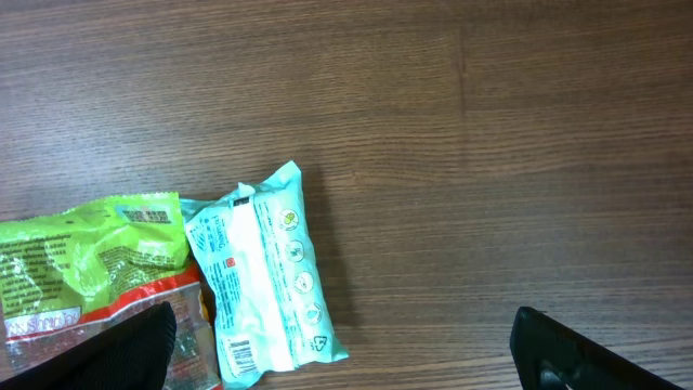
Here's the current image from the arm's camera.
Prompt: so is the packet at [246, 231] left of the tool tip or what
(Y/N)
Response: Y

Prompt: fingertips to the packet at [246, 231], forward component along the tool axis only? [cm]
Response: Estimated 10.7 cm.

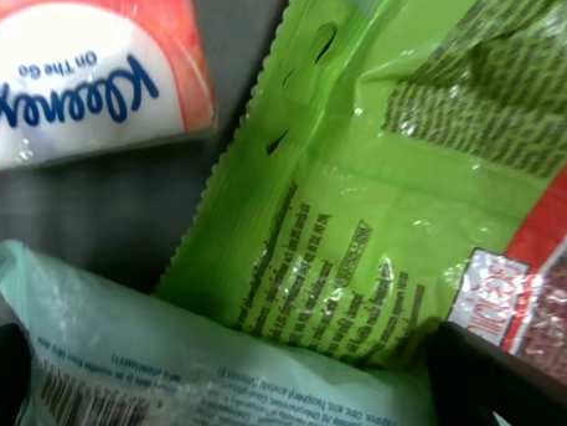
Prompt: so is the packet at [53, 67] left of the tool tip or what
(Y/N)
Response: Y

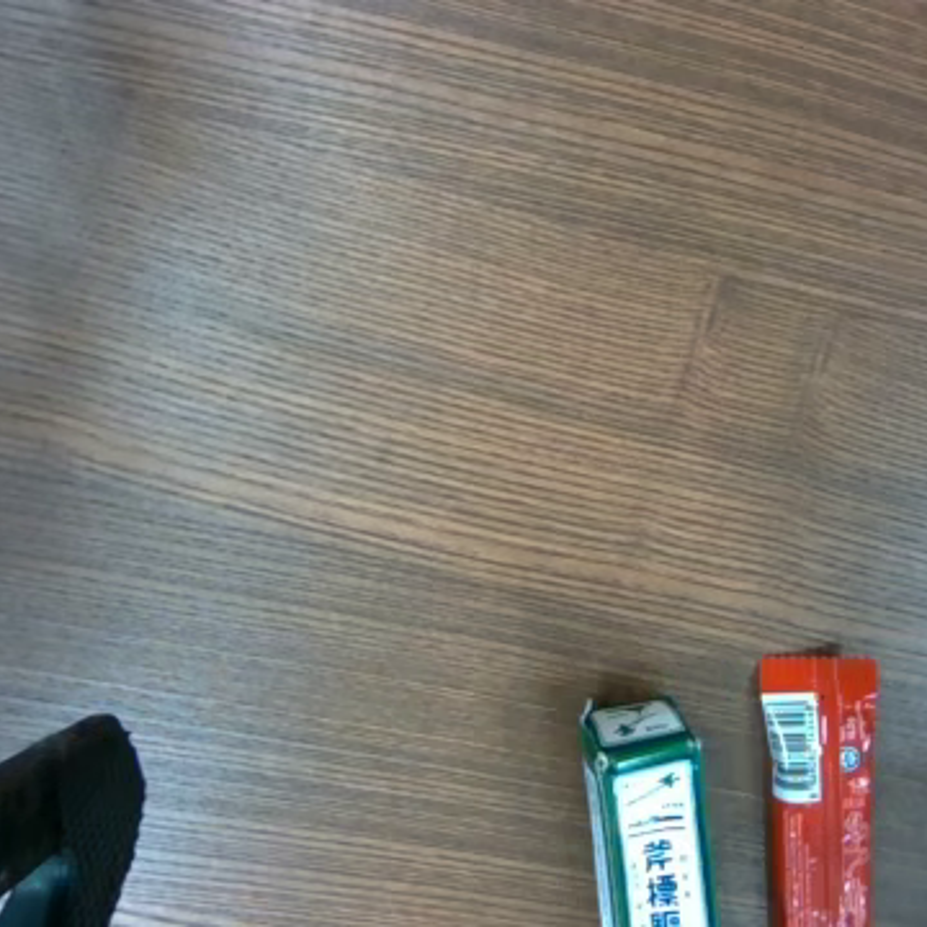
Prompt: so is the green box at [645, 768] left of the tool tip or what
(Y/N)
Response: N

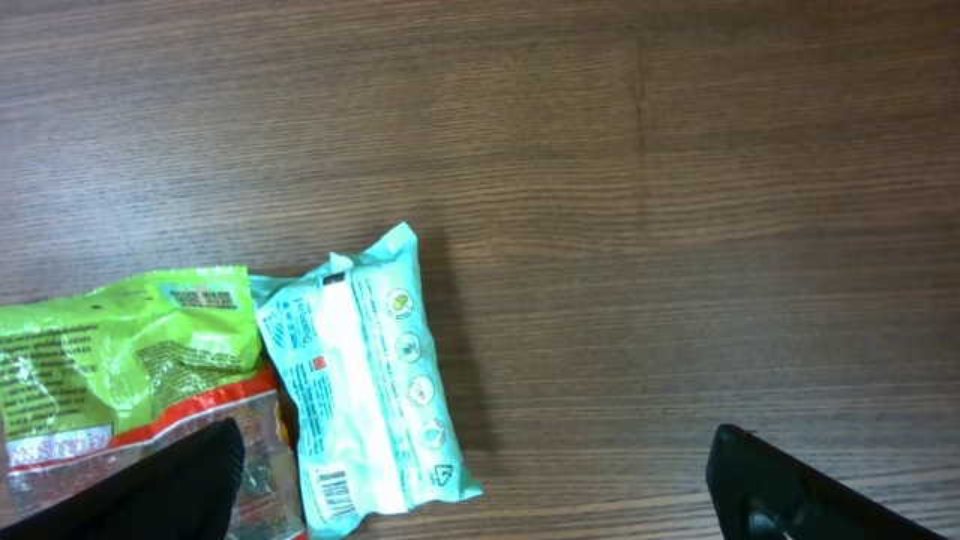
Prompt: so is the teal pack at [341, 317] left of the tool tip or what
(Y/N)
Response: Y

